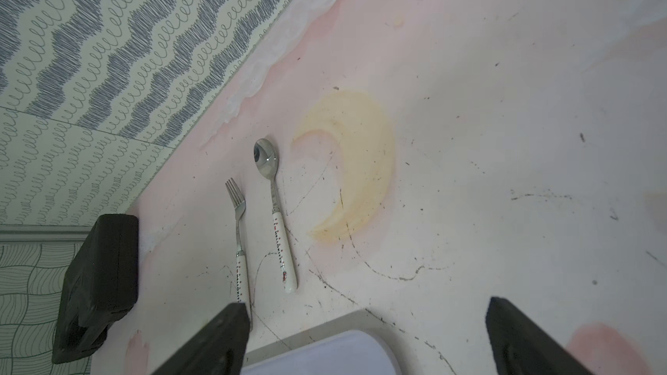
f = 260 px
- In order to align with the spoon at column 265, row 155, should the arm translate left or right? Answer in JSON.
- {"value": "left"}
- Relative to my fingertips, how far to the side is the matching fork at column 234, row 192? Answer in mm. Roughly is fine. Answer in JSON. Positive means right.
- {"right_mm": -187}
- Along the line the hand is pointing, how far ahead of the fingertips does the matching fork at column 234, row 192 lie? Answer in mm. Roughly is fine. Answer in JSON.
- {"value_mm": 252}
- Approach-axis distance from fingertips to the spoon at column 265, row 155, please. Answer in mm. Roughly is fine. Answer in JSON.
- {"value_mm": 232}
